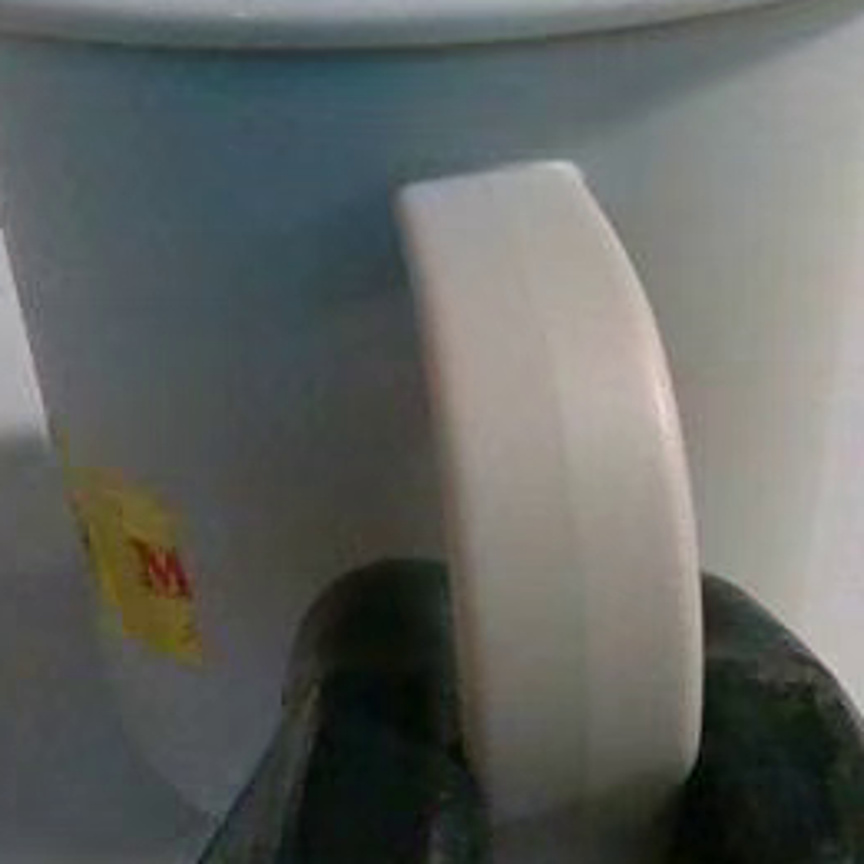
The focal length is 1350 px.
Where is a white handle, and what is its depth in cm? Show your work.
Position in the image: (547, 369)
Opposite edges: (449, 507), (686, 476)
Size in the image = sqrt((686 - 449)^2 + (507 - 476)^2) = 239 px
Real size: about 1.2 cm
Depth = focal length * real size / size in the image = 1350 * 1.2 / 239 = 6.8 cm
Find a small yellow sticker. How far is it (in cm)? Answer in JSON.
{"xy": [134, 534], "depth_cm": 12.0}
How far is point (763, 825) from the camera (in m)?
0.065
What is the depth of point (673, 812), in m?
0.070
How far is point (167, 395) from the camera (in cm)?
10.7
